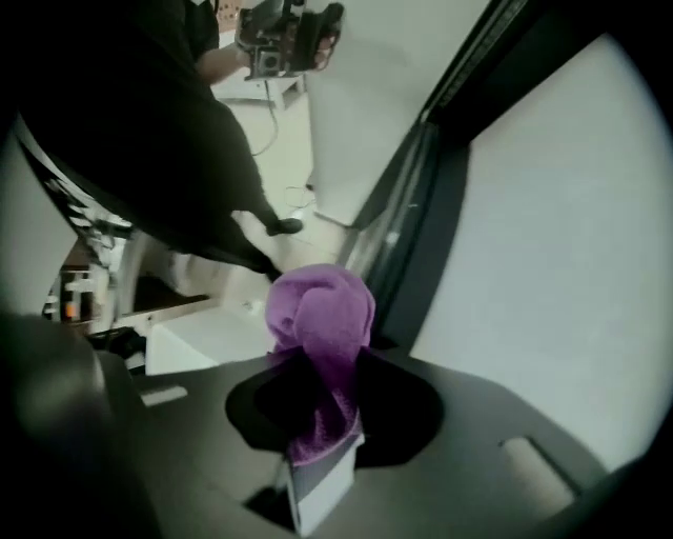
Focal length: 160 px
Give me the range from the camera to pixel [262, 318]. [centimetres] roughly 100.5 cm
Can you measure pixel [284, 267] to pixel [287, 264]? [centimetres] roughly 2.9 cm
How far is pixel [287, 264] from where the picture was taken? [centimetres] roughly 99.3 cm
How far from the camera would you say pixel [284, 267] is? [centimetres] roughly 99.3 cm
